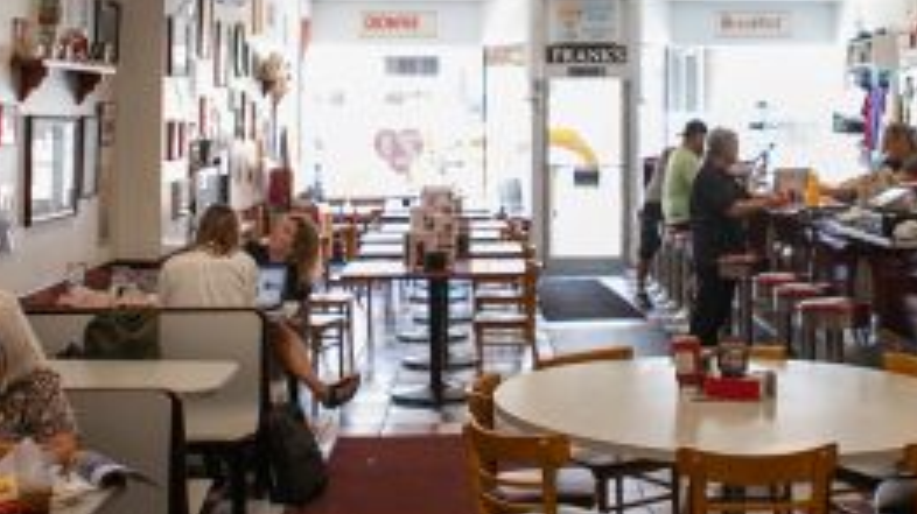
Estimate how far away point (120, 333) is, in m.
5.121
